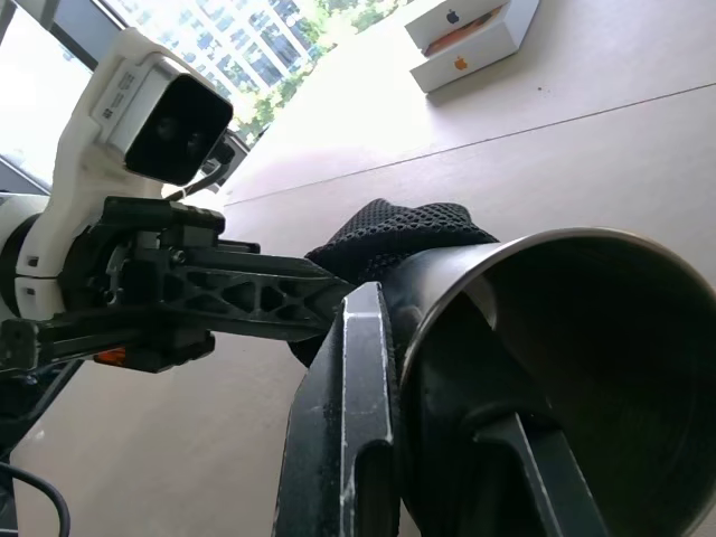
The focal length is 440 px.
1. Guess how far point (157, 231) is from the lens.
Roughly 15.0 cm.
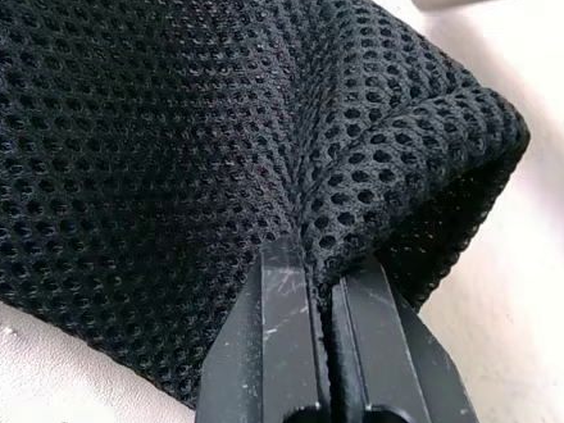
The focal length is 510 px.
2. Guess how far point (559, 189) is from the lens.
Roughly 27.2 cm.
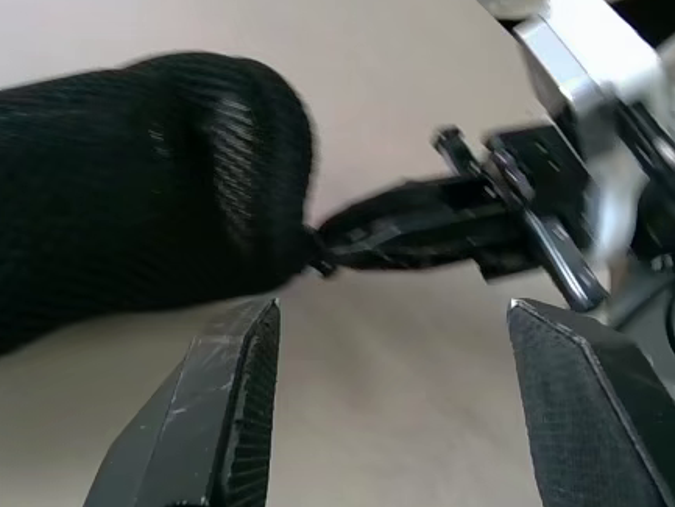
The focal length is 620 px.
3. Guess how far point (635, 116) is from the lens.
Roughly 19.2 cm.
